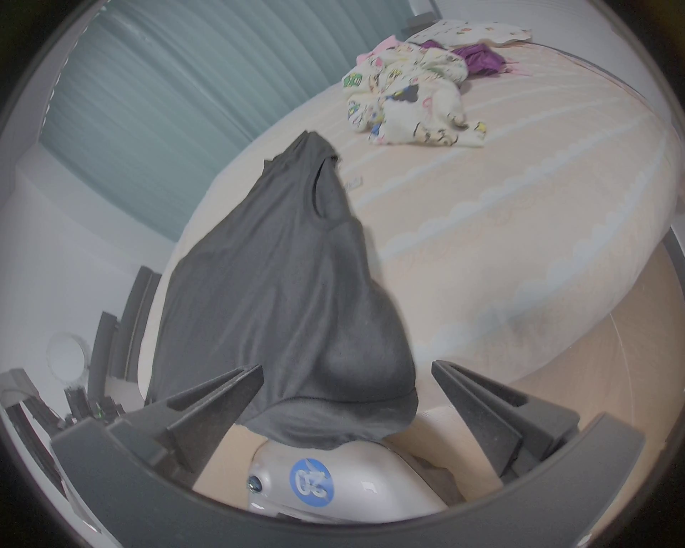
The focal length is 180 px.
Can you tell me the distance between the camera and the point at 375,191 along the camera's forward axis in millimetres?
184

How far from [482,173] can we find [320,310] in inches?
7.35

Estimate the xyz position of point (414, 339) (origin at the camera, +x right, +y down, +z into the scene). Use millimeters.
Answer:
(46, 41, 109)

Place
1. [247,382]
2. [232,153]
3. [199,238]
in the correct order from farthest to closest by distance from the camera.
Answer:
[232,153] → [199,238] → [247,382]

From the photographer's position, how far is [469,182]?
133mm

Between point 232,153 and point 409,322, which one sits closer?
point 409,322

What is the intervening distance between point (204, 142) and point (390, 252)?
192.2 cm

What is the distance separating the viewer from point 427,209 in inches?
5.62

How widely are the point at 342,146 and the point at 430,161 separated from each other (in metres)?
0.17

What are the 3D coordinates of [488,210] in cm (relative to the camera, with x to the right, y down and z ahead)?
(11.3, -4.9, 11.5)

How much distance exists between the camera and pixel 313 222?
19.4 centimetres

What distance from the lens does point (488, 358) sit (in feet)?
0.29

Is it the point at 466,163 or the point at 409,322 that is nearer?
the point at 409,322

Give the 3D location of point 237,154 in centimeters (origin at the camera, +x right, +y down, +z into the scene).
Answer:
(-92.3, -106.1, 132.5)

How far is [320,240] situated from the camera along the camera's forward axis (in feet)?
0.57

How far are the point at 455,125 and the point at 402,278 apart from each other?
7.69 inches

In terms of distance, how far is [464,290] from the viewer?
0.341 feet

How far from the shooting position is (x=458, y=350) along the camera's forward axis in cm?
9.6

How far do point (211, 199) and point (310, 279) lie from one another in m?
0.87

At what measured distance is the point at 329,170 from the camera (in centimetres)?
22.5

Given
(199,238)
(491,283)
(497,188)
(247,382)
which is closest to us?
(247,382)

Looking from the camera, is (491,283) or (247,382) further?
(491,283)

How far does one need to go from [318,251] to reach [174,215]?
243.2 centimetres
